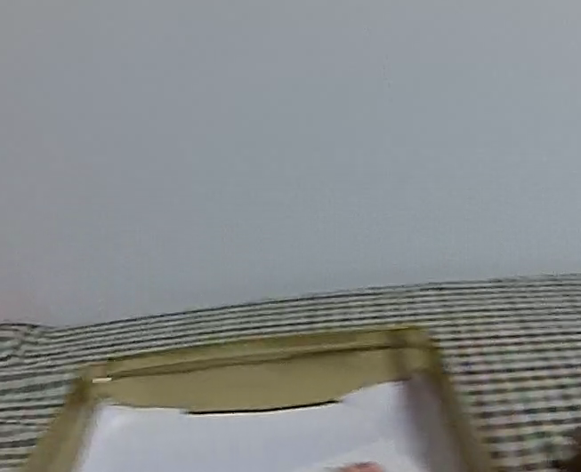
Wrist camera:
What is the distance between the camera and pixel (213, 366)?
30.3 centimetres
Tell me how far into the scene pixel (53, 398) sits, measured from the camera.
38.4 centimetres
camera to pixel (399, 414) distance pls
27.9 centimetres
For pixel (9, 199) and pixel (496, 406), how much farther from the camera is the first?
16.9 centimetres
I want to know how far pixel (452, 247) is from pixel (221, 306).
21.7 centimetres
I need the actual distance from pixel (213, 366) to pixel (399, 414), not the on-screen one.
10.9 centimetres
